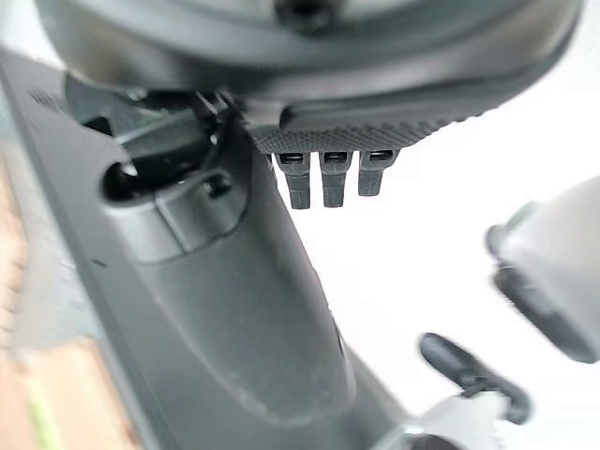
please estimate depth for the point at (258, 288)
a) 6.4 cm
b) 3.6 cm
a)
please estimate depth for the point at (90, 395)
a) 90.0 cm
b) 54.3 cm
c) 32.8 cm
c)
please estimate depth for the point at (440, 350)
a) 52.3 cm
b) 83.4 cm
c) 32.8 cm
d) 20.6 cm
a)
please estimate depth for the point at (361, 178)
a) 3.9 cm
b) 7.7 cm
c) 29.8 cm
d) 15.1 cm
d)
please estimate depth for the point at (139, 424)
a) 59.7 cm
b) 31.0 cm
b)
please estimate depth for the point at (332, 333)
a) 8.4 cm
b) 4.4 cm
a)
